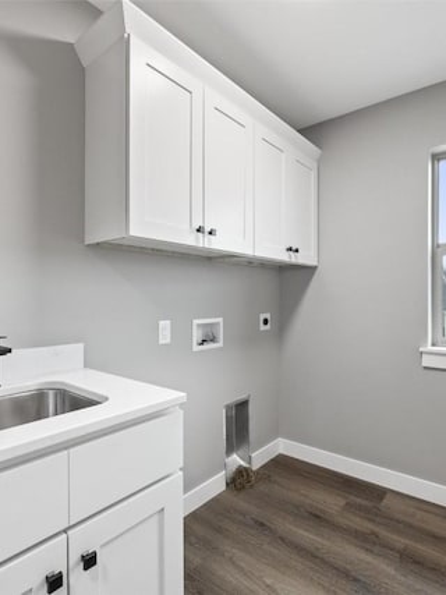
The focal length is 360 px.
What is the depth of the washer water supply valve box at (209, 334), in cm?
224.6
